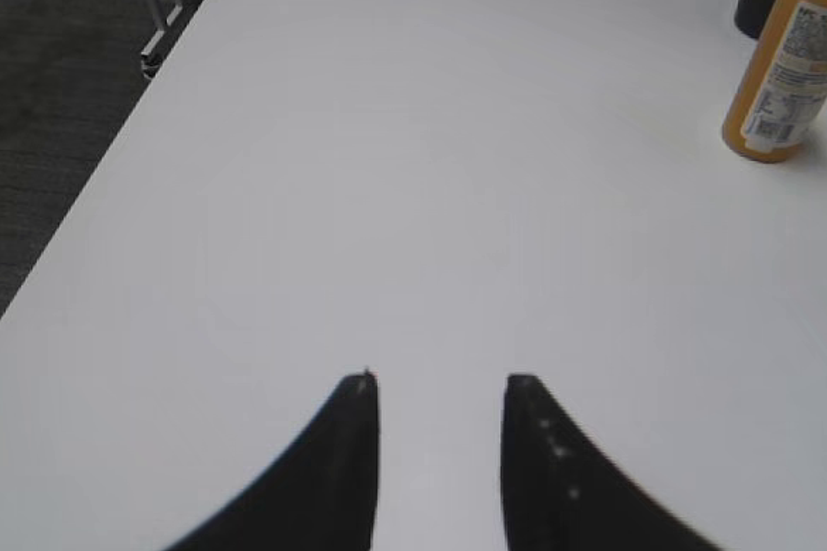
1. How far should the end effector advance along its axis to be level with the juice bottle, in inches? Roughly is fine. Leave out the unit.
13
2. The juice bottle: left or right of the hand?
right
